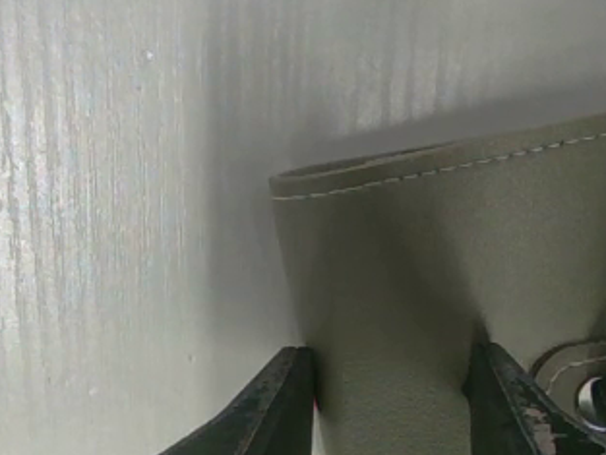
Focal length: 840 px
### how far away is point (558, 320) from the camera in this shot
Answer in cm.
14.2 centimetres

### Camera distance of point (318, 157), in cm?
14.5 centimetres

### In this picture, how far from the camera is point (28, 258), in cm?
14.5 centimetres

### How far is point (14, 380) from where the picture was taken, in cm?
14.9 centimetres

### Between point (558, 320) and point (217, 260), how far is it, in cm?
6.0 centimetres

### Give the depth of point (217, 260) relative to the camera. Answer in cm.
14.7 centimetres

